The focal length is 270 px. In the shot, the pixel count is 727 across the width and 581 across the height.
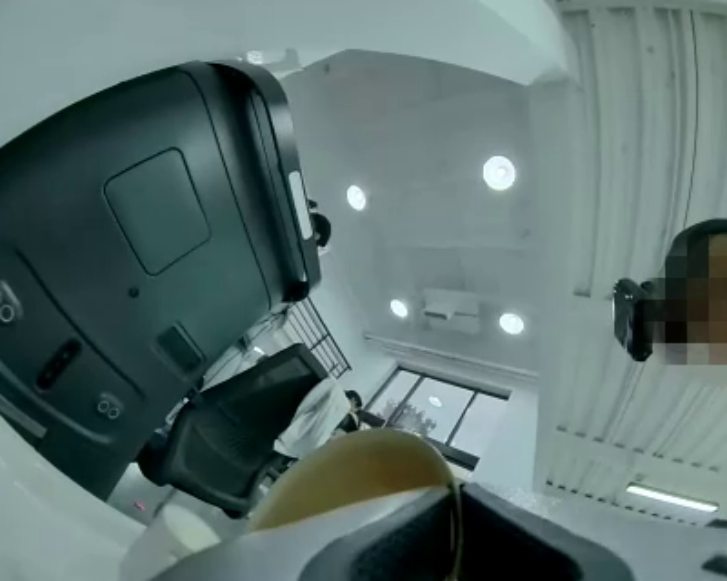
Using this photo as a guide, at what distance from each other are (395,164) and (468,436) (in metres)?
4.982

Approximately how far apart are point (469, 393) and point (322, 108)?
614.4 cm

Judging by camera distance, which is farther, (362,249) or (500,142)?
(362,249)

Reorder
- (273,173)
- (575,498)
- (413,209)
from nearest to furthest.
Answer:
(273,173) → (575,498) → (413,209)

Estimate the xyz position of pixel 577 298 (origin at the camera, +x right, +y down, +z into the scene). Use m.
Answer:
(1.561, -0.005, 1.650)

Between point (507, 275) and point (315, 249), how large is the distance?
12.742ft

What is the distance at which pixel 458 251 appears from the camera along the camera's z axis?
13.976ft

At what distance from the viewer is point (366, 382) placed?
647.9 centimetres

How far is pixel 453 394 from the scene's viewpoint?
531.0 cm

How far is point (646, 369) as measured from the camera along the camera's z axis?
1.310 meters

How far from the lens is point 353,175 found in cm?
512.2

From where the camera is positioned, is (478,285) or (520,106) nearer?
(520,106)

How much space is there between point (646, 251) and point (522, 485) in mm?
3733

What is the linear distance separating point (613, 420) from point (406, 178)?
434.8 centimetres

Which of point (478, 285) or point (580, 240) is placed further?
point (478, 285)

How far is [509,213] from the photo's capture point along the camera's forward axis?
3.367m

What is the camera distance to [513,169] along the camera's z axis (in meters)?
3.069

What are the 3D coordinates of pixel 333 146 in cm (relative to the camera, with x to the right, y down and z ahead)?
(-62.7, -262.1, 505.8)

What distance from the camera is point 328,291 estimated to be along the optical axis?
646.9 cm

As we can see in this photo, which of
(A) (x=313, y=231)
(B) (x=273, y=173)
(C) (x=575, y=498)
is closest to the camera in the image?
(B) (x=273, y=173)

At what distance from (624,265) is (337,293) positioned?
5.823 metres

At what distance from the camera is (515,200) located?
3.232m

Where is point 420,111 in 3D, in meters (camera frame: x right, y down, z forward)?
(0.656, -2.546, 3.643)
